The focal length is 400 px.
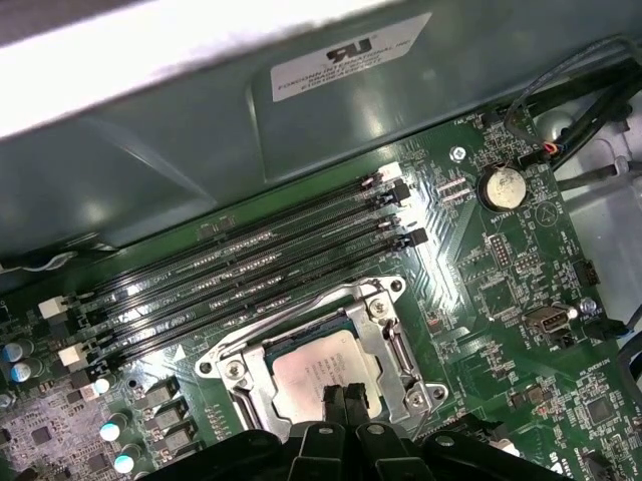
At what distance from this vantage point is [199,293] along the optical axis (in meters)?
0.176

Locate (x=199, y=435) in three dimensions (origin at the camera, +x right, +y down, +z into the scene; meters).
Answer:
(-0.054, 0.086, 0.177)

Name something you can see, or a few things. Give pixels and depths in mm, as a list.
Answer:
- cpu [316,374]: 175 mm

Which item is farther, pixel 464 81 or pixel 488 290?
pixel 488 290

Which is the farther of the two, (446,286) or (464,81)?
(446,286)

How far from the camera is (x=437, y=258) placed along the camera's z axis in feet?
0.622

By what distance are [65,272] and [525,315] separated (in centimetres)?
21.3

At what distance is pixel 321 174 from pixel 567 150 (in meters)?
0.133

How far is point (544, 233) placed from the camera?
0.196 meters

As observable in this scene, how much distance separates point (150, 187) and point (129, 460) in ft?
0.415

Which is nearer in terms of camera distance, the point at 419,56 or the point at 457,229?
the point at 419,56

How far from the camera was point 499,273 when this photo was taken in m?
0.193

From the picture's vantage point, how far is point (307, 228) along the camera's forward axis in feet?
0.594

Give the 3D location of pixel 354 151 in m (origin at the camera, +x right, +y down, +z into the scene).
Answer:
(0.016, -0.041, 0.177)

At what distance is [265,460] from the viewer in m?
0.096

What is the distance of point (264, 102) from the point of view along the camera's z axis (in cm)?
7.7

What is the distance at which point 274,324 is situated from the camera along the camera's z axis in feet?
0.586

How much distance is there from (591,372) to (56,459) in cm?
25.4
